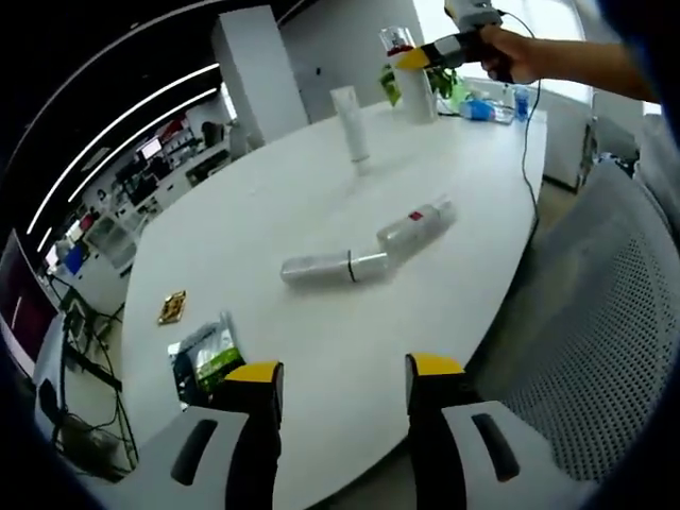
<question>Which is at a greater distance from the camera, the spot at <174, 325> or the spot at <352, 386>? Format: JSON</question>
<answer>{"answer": "spot at <174, 325>"}</answer>
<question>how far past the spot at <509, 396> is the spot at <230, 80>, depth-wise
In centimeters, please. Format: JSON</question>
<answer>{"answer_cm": 185.7}</answer>
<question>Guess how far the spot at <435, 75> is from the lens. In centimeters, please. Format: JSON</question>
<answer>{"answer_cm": 68.9}</answer>
